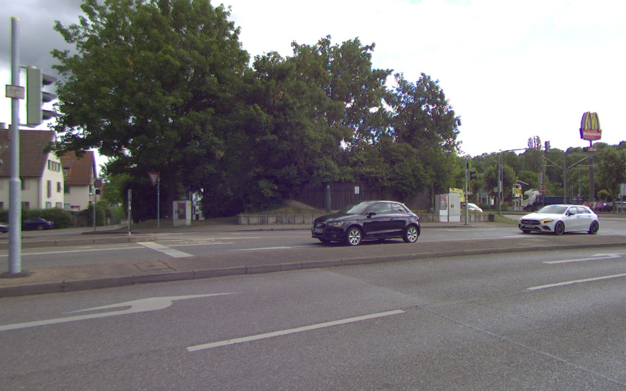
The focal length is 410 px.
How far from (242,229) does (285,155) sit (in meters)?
8.60

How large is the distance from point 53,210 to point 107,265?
51.2m

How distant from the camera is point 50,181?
54.9 metres

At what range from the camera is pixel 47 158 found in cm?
5384

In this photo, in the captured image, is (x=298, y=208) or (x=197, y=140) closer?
(x=197, y=140)

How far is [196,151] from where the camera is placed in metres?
21.3

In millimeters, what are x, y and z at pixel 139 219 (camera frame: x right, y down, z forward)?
(-12125, 1615, 28124)

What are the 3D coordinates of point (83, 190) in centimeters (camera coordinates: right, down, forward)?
(-3782, -78, 6627)

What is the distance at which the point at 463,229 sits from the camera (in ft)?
62.4

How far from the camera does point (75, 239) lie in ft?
39.2

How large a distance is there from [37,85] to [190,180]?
46.4 meters

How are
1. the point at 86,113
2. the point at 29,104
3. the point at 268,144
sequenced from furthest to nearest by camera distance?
the point at 268,144
the point at 86,113
the point at 29,104

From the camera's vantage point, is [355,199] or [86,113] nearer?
[86,113]

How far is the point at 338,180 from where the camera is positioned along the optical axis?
80.3ft

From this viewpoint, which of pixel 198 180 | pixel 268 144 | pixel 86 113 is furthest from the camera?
pixel 198 180

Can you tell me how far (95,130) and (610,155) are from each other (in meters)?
67.4

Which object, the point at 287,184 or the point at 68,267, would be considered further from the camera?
the point at 287,184

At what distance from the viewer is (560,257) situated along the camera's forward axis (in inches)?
414

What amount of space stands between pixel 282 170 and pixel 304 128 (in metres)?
2.71

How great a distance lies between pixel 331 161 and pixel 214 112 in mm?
8712

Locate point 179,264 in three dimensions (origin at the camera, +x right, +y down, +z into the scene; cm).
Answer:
(-246, 123, 744)

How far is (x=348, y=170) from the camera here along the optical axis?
978 inches

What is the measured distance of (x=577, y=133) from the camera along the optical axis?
64.2 m
